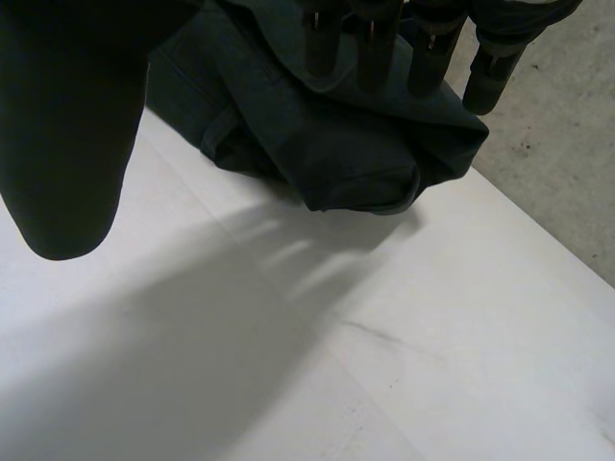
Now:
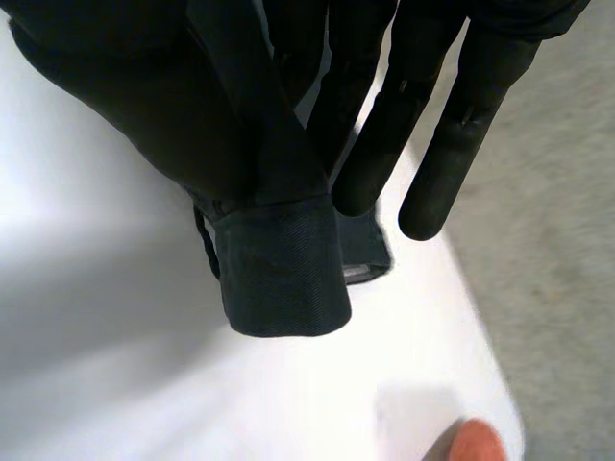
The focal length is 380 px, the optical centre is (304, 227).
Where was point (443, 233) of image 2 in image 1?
[517, 205]
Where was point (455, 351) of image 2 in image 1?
[614, 324]
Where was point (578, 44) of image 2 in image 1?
out of view
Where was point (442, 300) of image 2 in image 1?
[565, 273]
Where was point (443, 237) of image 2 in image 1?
[520, 209]
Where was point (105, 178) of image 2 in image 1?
[178, 278]
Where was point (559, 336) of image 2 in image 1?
out of view
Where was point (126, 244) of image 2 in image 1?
[239, 352]
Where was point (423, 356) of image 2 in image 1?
[596, 345]
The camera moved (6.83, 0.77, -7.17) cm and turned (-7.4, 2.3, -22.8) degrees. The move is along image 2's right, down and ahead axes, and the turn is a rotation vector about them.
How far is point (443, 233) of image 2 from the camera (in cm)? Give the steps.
In image 1: (517, 205)
Lens distortion: small
Without the rotation = (517, 205) rotated by (7.4, -2.3, 22.8) degrees = (500, 238)
Shift in x = 500 − 443 = 57 px
Pixels from centre = 500 − 304 = 196 px
Depth = (focal length × move right − pixels from centre × move ahead) ÷ shift = (380 × 6.83 − 196 × (-7.17)) ÷ 57 = (2595.4 − (-1405.32)) ÷ 57 = 4000.72 ÷ 57 = 70.2 cm
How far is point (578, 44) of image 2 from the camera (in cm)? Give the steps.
In image 1: out of view, so can't triangulate
Estimated depth ≈ 54.8 cm
